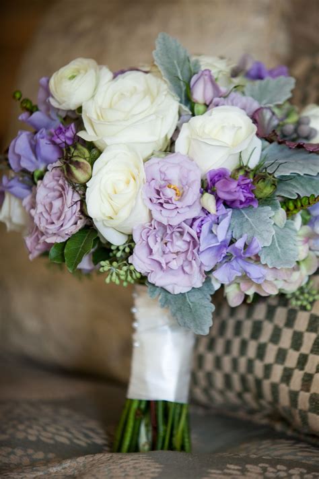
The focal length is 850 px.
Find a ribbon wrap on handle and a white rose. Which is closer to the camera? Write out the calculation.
Ribbon wrap on handle: at (159, 353), depth ≈ 80.2 cm
White rose: at (117, 193), depth ≈ 68.0 cm
Depths: 68.0 < 80.2
Closer: white rose
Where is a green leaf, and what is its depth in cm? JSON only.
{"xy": [175, 65], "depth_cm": 74.3}
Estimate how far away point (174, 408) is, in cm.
80.0
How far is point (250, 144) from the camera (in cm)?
70.0
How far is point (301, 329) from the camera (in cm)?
80.0
